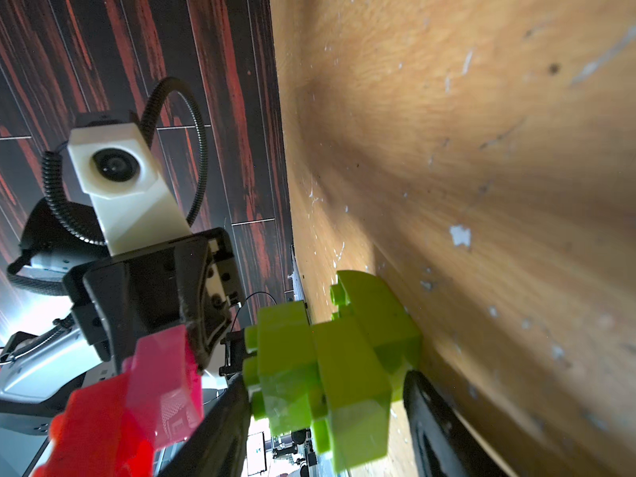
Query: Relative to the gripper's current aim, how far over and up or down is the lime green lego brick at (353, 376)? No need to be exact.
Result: Right: 1cm, then up: 2cm.
